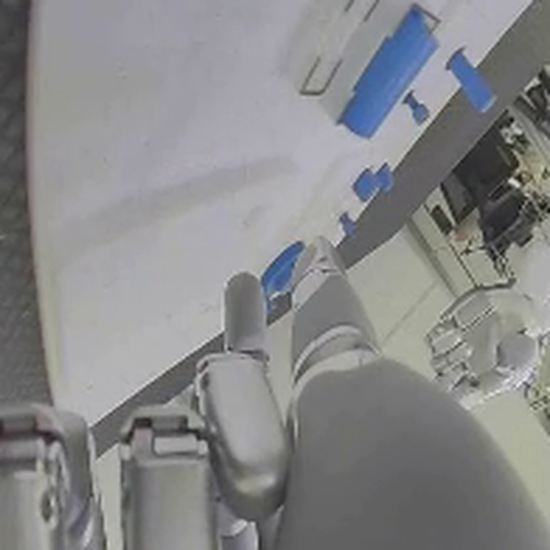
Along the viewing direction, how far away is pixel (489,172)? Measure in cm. That's 190.7 cm.
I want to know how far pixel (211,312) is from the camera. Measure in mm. Close to 370 mm.
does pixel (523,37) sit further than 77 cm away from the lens No.
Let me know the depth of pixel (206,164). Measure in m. Somewhere near 0.190 m.
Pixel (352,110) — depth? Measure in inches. I'd estimate 7.8 in.
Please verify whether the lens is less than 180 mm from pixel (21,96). Yes.
